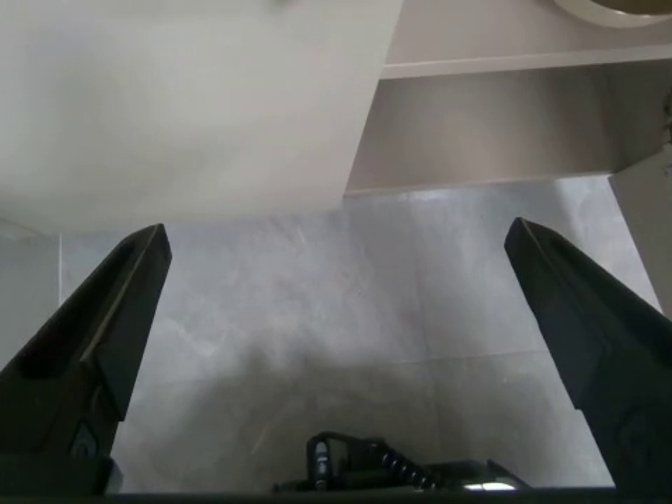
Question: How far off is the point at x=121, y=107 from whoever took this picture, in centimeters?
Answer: Roughly 27.8 cm.

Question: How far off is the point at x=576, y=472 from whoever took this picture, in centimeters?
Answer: Roughly 67.7 cm.

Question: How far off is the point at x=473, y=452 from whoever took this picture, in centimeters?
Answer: Roughly 67.3 cm.

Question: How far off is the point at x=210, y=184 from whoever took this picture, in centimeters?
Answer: Roughly 44.9 cm.

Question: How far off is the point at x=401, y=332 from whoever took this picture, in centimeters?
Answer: Roughly 69.3 cm.

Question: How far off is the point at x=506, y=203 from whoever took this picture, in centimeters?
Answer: Roughly 74.0 cm.

